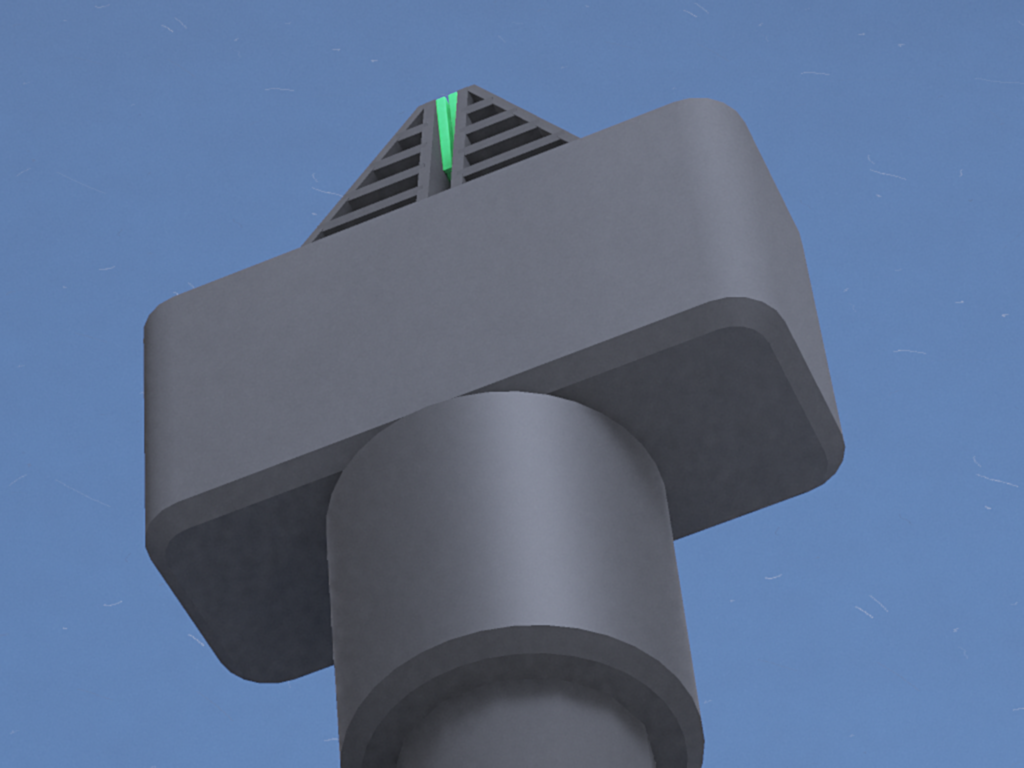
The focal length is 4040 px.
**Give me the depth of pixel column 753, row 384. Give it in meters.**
0.7 m

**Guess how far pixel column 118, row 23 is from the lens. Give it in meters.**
2.8 m

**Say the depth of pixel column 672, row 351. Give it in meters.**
0.7 m

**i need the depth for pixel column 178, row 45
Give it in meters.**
2.8 m

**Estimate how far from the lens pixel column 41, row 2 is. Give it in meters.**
2.8 m

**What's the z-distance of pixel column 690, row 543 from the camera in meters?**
2.2 m

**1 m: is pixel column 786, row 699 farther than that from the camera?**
yes

